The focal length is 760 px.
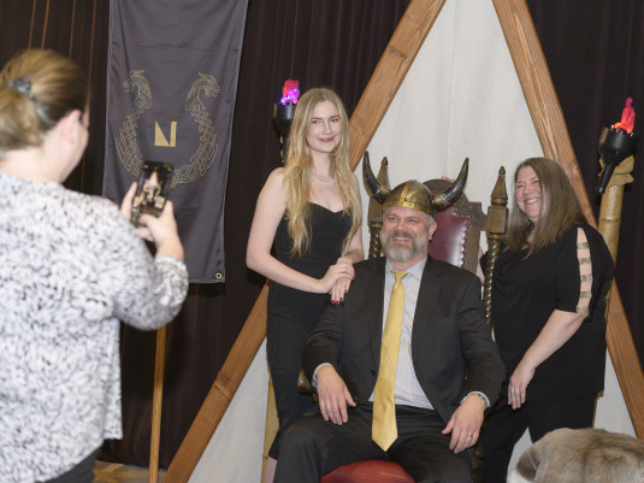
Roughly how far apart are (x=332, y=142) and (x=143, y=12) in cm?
129

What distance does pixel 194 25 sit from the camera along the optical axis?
3829 millimetres

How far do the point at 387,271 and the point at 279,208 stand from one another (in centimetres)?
54

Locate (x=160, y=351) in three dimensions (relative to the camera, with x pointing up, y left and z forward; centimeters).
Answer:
(-53, 78, 367)

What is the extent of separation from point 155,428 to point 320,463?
3.78 ft

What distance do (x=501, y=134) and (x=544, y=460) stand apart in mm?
2197

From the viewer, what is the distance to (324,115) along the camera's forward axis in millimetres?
3320

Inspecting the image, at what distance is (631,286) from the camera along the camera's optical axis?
3.82 m

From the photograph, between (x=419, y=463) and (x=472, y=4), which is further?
(x=472, y=4)

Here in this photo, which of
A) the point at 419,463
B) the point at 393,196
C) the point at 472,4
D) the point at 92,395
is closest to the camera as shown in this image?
the point at 92,395

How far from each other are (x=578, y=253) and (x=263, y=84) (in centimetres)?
196

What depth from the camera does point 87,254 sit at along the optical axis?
1594 mm

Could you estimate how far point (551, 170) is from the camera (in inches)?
132

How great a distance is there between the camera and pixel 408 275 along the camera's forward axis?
3.25 metres

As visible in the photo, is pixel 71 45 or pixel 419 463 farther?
pixel 71 45

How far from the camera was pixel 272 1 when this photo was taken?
165 inches

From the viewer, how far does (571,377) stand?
3.26 m

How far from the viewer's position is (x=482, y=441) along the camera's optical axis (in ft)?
11.3

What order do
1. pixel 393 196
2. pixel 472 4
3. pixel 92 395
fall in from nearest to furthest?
pixel 92 395
pixel 393 196
pixel 472 4

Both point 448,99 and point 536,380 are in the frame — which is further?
point 448,99

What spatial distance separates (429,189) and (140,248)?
80.3 inches

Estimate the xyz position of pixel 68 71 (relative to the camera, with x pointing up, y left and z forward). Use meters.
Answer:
(0.37, 0.56, 1.67)

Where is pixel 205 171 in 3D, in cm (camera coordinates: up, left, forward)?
(35, 59, 384)
